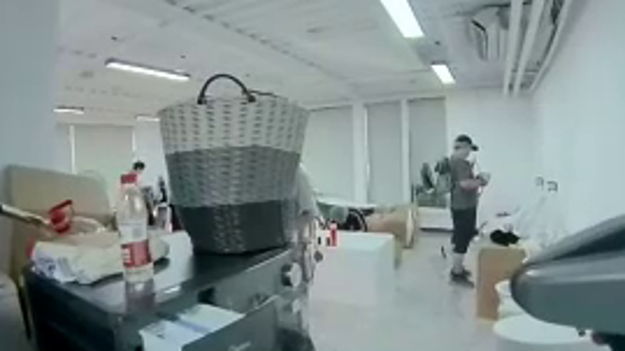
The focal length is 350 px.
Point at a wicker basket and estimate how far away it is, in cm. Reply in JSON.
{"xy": [233, 149], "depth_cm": 88.0}
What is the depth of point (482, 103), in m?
4.518
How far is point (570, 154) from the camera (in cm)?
270.8
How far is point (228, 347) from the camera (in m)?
0.516
